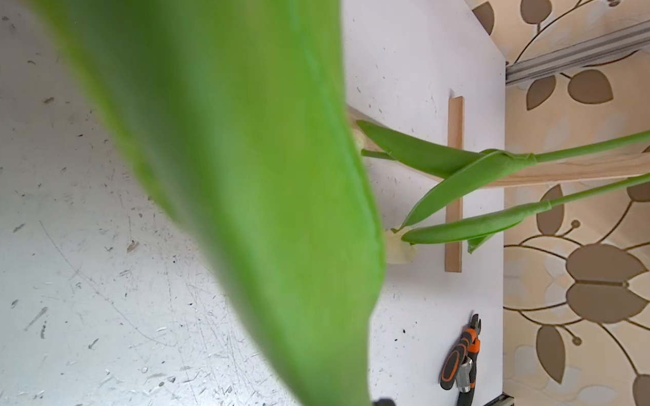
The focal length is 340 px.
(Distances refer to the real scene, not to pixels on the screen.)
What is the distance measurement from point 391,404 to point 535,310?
2.634 ft

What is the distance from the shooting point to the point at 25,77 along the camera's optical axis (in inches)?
8.43

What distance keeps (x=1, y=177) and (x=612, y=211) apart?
35.08 inches

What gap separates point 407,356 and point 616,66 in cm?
74.8

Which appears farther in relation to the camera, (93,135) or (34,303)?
(93,135)

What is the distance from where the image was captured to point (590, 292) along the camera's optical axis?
0.650 m

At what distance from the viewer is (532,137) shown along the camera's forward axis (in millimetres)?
794

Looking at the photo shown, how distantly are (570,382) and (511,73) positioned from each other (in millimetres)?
683

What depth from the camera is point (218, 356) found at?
0.272 meters

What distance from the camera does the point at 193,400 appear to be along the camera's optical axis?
25.7cm

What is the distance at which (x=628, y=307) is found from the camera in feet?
1.972

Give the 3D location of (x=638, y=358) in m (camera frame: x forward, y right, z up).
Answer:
(0.575, 0.597, -0.277)

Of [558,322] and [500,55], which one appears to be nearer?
[558,322]

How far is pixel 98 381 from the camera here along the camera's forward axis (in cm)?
22.1

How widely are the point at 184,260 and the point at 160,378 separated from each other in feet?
0.253

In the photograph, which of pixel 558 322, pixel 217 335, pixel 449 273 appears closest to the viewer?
pixel 217 335

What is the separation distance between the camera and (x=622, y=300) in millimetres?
609

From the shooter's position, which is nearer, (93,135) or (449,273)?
(93,135)

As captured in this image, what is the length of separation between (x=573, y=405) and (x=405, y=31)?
750 millimetres

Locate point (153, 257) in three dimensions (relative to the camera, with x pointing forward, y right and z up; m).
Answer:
(0.248, -0.116, -0.036)

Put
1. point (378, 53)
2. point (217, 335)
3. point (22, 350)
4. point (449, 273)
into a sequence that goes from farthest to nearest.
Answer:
point (449, 273) > point (378, 53) > point (217, 335) > point (22, 350)

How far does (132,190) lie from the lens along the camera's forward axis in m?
0.243

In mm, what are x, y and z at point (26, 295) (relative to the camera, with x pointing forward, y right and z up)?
(204, -163, -49)
